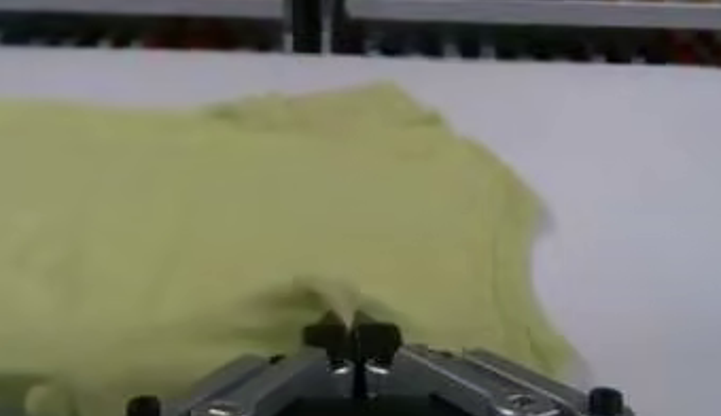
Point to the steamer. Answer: Not visible
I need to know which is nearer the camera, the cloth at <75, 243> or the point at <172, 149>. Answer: cloth at <75, 243>
